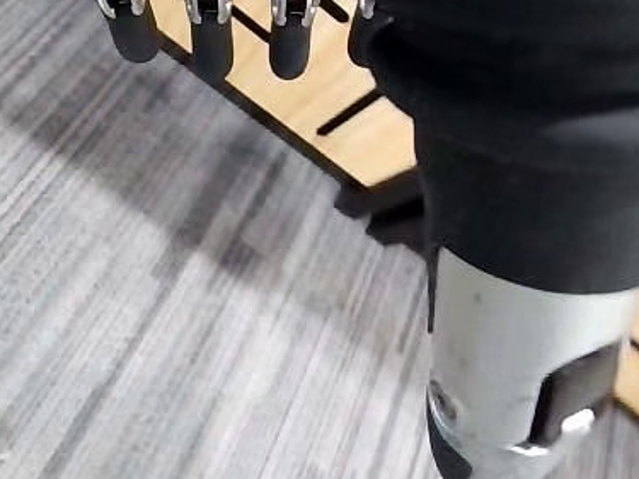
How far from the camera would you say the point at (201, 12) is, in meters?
0.164 meters
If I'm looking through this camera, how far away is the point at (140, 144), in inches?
26.4 inches
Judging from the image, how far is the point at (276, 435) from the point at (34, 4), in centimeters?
65.2 centimeters
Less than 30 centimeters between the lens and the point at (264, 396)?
no
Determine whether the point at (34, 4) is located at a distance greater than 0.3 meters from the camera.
yes
